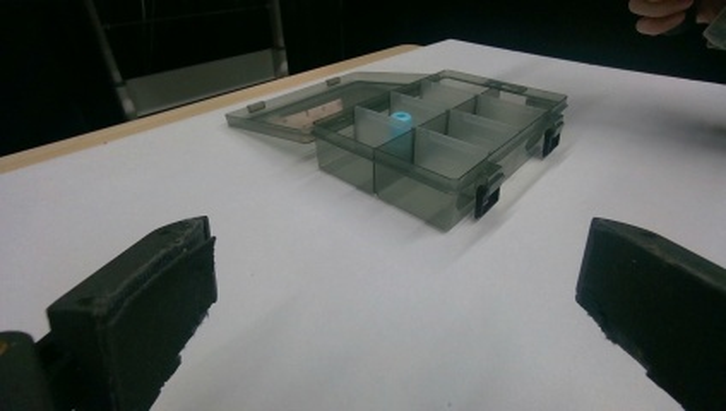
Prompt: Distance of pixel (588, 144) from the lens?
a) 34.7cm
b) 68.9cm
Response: a) 34.7cm

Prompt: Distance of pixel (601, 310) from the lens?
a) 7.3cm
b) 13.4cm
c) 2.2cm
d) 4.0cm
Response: a) 7.3cm

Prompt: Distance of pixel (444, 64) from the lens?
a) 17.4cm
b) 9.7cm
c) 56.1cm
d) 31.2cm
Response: c) 56.1cm

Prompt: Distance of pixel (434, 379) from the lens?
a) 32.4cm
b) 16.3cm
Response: b) 16.3cm

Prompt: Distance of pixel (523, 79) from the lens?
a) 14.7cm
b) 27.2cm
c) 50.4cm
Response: c) 50.4cm

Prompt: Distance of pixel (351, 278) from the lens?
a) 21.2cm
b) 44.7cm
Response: a) 21.2cm

